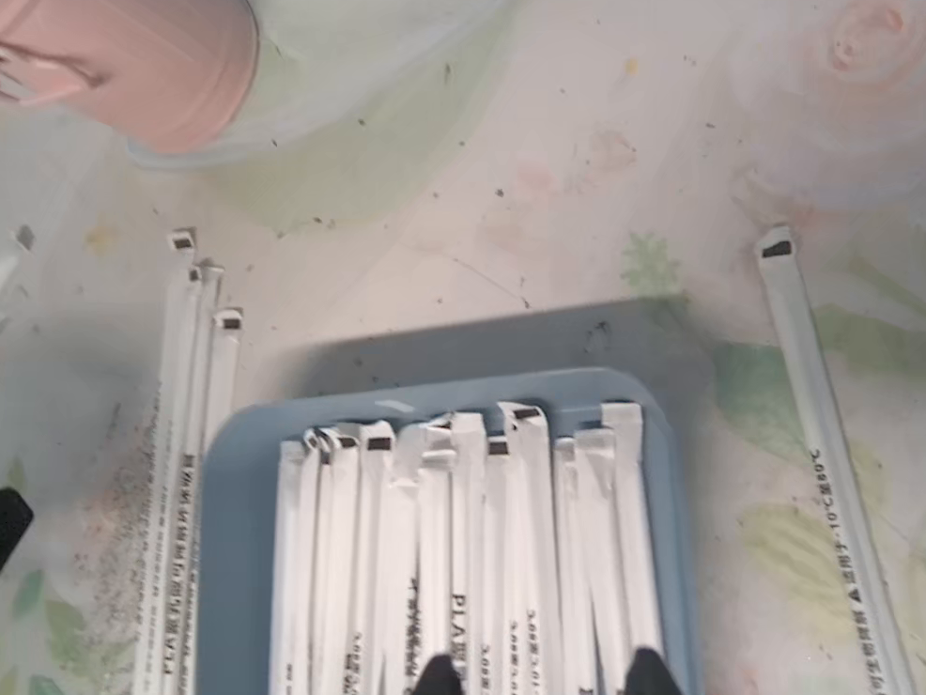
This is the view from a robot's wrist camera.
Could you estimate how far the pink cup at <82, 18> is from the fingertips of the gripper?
About 29.5 cm straight-line.

